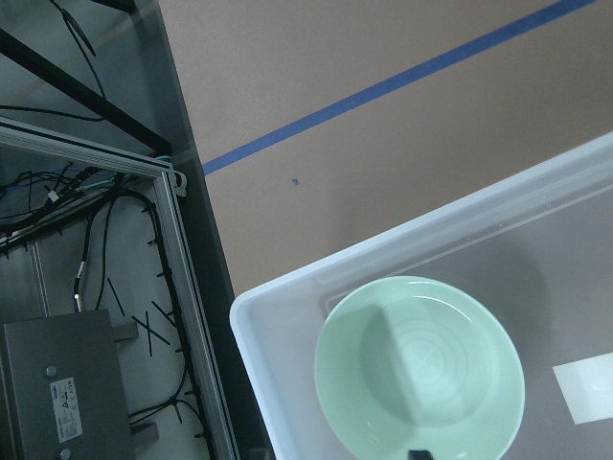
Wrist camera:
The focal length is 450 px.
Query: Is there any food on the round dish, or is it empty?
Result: It's empty
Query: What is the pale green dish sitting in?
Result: A white bin
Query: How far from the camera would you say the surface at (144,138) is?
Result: 53.6 inches
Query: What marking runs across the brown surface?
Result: A straight blue line
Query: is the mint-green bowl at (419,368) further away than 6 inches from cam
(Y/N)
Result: Y
